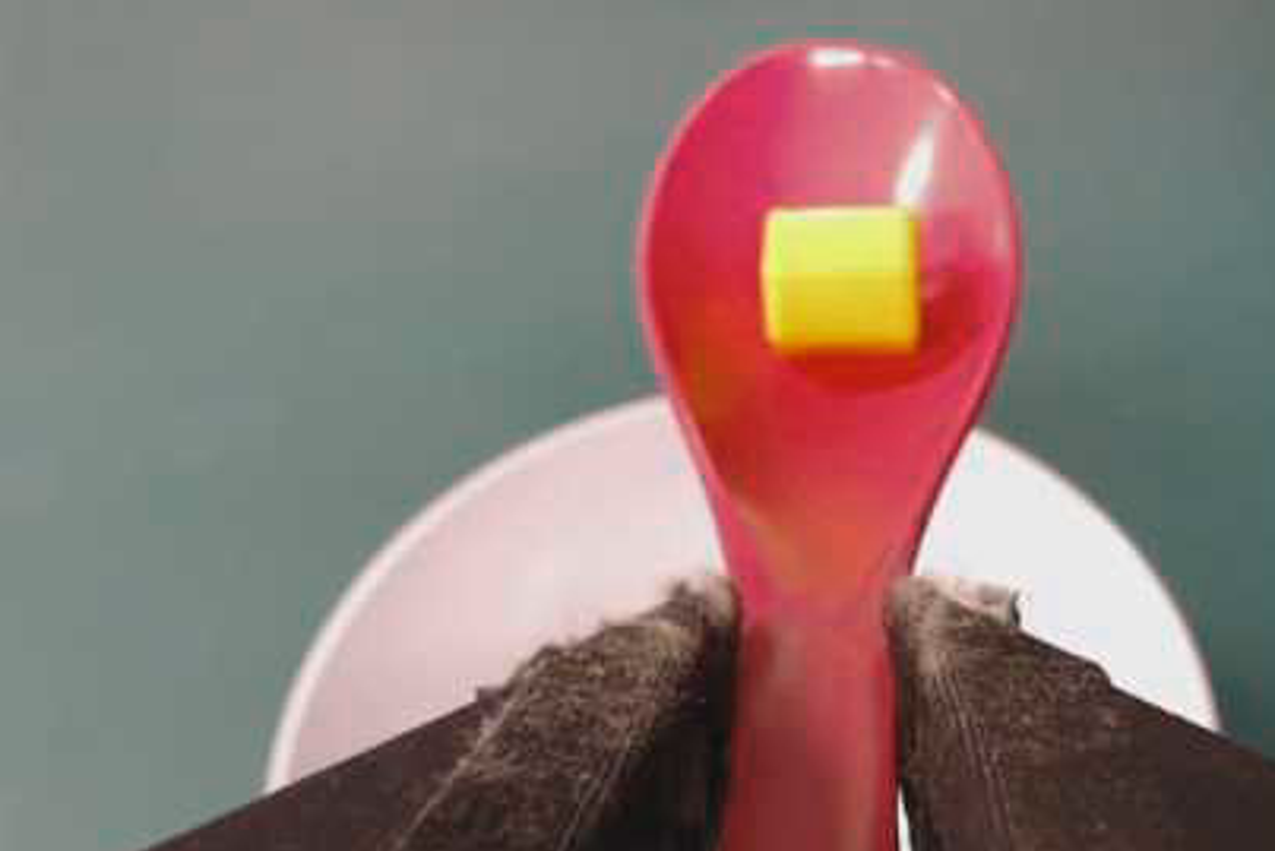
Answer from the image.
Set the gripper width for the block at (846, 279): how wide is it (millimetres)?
14 millimetres.
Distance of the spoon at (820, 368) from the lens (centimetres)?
17.6 centimetres.
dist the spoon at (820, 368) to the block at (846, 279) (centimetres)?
0.8 centimetres.
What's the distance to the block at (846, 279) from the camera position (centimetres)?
17.7 centimetres.
